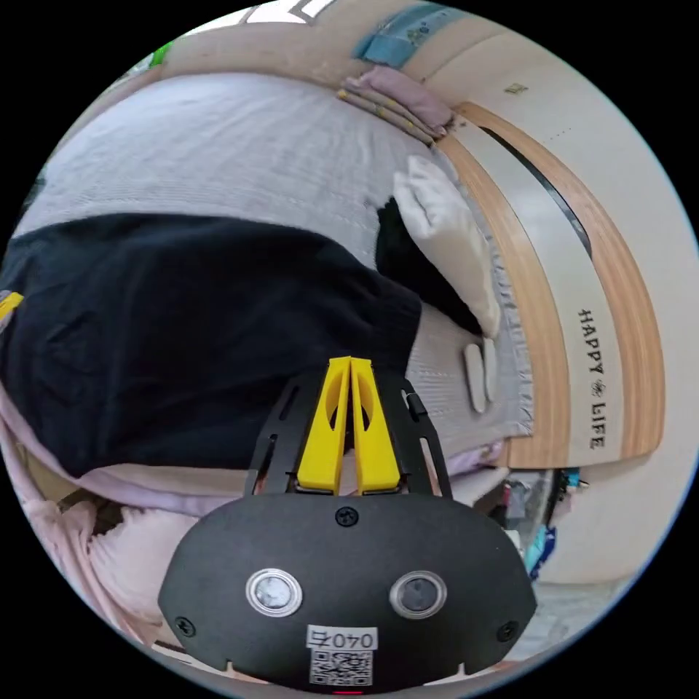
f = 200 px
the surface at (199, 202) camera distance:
8.1in
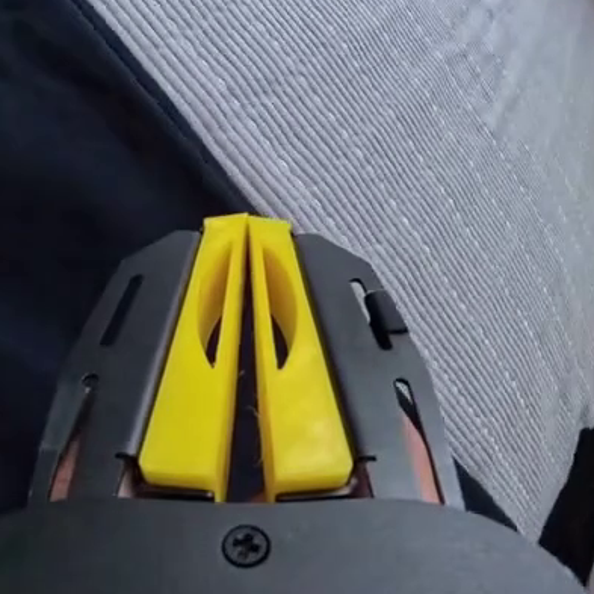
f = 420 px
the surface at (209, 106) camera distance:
10.7in
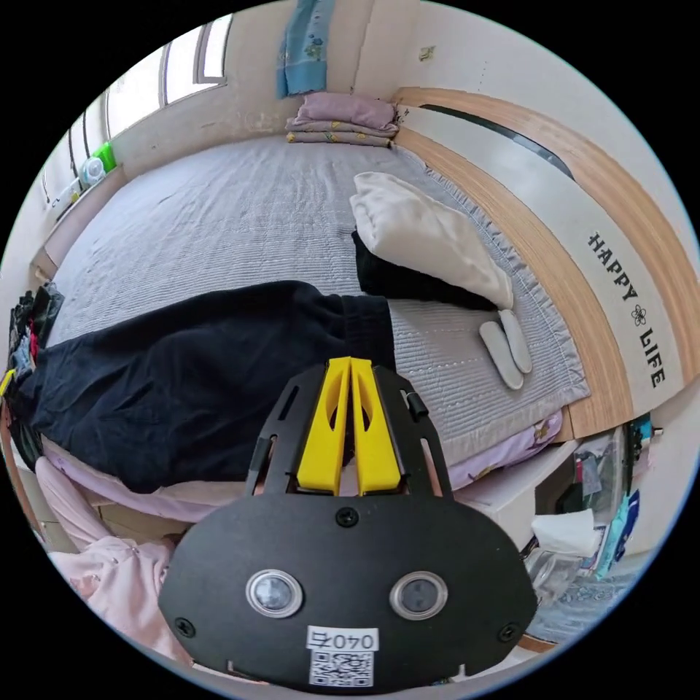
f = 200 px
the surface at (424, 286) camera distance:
14.5in
